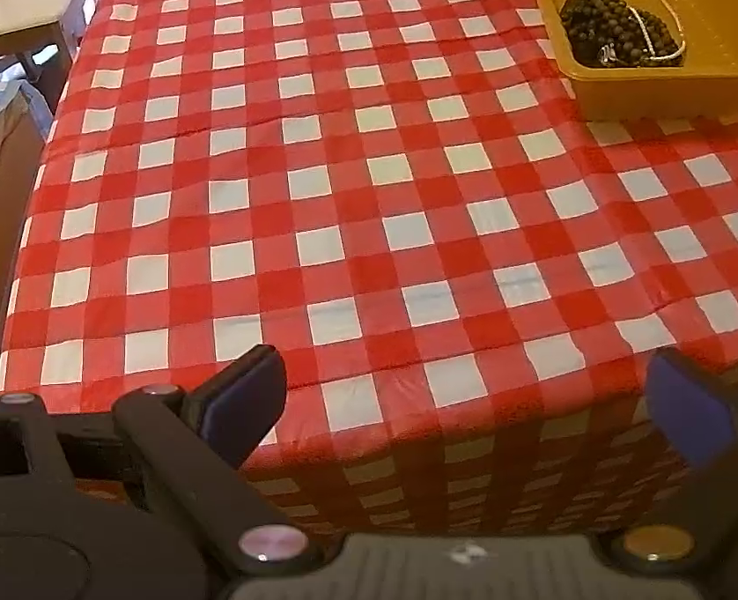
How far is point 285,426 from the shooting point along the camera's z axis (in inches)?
13.10

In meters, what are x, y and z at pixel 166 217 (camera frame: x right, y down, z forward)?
(-0.136, -0.051, 0.422)

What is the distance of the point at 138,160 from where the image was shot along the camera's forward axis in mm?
454

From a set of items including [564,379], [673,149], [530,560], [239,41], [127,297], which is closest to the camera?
[530,560]

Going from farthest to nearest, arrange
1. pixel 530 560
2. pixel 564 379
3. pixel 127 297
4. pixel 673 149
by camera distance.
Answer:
pixel 673 149 → pixel 127 297 → pixel 564 379 → pixel 530 560

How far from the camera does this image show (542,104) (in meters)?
0.467

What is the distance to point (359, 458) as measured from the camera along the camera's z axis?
33.1cm

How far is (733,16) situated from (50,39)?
1374 mm

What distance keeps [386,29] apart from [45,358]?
386mm

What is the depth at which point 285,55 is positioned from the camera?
0.520 m

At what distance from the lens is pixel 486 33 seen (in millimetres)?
527

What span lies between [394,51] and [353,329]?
269 millimetres

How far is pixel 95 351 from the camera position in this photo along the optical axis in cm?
36.5

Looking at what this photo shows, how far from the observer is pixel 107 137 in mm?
472

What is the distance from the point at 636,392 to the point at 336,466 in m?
0.163

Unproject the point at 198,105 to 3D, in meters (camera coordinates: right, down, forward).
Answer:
(-0.136, -0.147, 0.487)

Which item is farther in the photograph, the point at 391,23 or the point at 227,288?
the point at 391,23

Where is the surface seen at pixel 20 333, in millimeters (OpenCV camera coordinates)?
(-220, 28, 373)

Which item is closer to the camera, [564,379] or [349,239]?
[564,379]

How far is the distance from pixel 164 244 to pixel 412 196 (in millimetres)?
164

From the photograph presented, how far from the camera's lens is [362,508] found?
38.5 centimetres

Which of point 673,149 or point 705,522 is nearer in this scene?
point 705,522

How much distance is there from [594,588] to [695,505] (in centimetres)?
1.9
